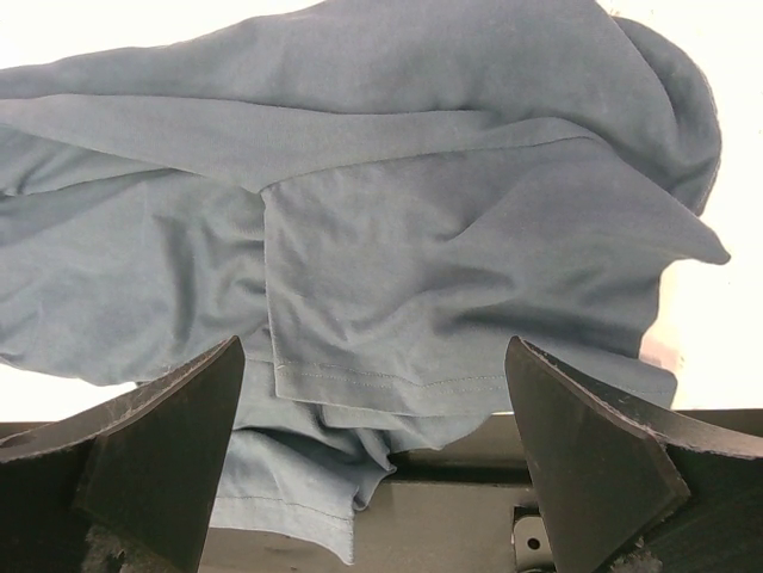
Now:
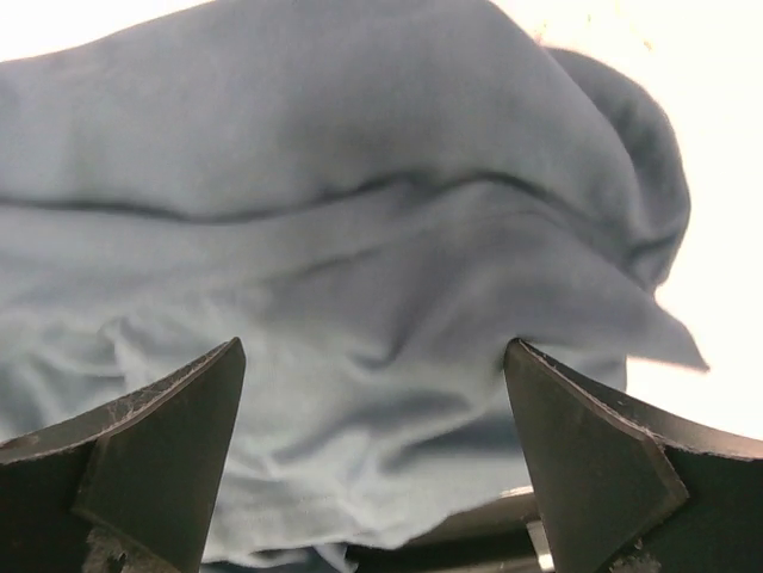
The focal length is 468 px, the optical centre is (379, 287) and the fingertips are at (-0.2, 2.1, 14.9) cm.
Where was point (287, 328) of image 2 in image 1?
[389, 201]
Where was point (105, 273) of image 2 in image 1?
[277, 148]
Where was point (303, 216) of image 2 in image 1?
[418, 115]
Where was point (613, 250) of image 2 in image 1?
[656, 176]
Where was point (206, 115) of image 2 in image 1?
[371, 42]
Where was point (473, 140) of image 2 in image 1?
[548, 76]
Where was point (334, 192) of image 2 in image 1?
[443, 107]
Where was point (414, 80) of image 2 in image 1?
[511, 20]
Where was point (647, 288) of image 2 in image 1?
[680, 201]
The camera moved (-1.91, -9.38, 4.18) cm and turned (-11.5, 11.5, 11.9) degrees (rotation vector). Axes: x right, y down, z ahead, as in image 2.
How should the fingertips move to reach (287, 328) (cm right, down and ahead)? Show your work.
In image 1: (389, 201)
Lens distortion: small
Without the rotation = (389, 201) rotated by (11.5, -11.5, -11.9) degrees = (262, 106)
Disparity in y = 106 − 328 = -222 px
Pixels from centre = 106 − 287 = -181 px
Depth = (focal length × move down − pixels from centre × move ahead) ÷ disparity = (468 × (-9.38) − (-181) × 4.18) ÷ (-222) = (-4389.84 − (-756.58)) ÷ (-222) = -3633.26 ÷ (-222) = 16.4 cm
Right of the camera = (x − centre x) × depth ÷ focal length = (287 − 379) × 16.4 ÷ 468 = -3.2 cm
Down from the camera = (y − centre y) × depth ÷ focal length = (328 − 287) × 16.4 ÷ 468 = 1.4 cm
From the fingertips = (right, down, depth) − fingertips = (-3.2, 1.4, 16.4) − (-0.2, 2.1, 14.9) = (-3.0, -0.7, 1.5) cm
Would closing now pinch that exact spot? maybe
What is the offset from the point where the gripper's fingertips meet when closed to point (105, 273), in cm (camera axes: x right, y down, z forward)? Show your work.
In image 1: (277, 148)
Lens distortion: small
Without the rotation = (277, 148) rotated by (11.5, -11.5, -11.9) degrees = (117, 62)
Disparity in y = 62 − 273 = -211 px
Pixels from centre = 62 − 287 = -225 px
Depth = (focal length × move down − pixels from centre × move ahead) ÷ disparity = (468 × (-9.38) − (-225) × 4.18) ÷ (-211) = (-4389.84 − (-940.5)) ÷ (-211) = -3449.34 ÷ (-211) = 16.3 cm
Right of the camera = (x − centre x) × depth ÷ focal length = (105 − 379) × 16.3 ÷ 468 = -9.5 cm
Down from the camera = (y − centre y) × depth ÷ focal length = (273 − 287) × 16.3 ÷ 468 = -0.5 cm
From the fingertips = (right, down, depth) − fingertips = (-9.5, -0.5, 16.3) − (-0.2, 2.1, 14.9) = (-9.3, -2.6, 1.4) cm
Would closing now pinch that exact spot? no
